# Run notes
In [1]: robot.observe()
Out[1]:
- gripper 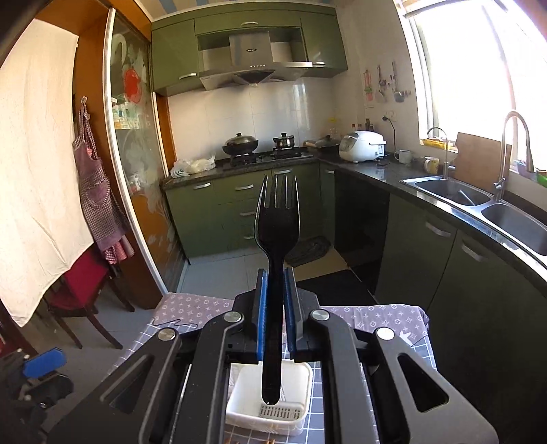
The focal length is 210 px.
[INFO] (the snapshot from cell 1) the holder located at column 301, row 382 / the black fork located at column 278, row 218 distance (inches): 5.5
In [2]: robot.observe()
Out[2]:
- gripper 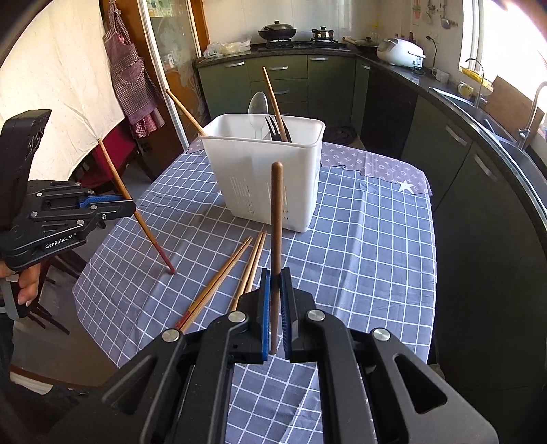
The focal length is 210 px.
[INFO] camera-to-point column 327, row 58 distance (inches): 47.5
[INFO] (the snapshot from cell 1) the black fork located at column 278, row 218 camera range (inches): 4.8
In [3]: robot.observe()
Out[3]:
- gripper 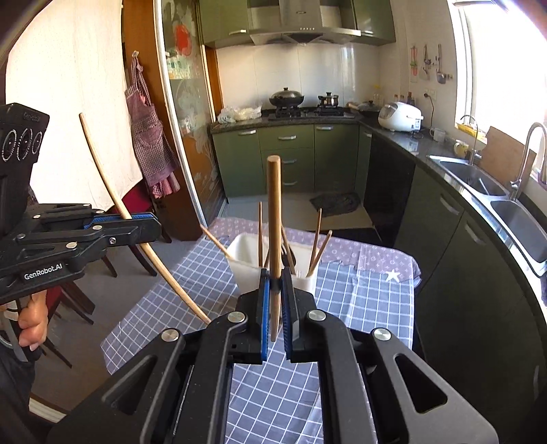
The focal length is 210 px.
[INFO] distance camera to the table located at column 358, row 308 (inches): 15.0
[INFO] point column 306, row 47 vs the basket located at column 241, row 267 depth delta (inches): 47.3
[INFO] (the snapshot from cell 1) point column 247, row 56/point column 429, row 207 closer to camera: point column 429, row 207
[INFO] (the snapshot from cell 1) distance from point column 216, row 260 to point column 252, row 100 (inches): 62.6
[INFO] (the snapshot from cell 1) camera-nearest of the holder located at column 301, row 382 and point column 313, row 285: holder located at column 301, row 382
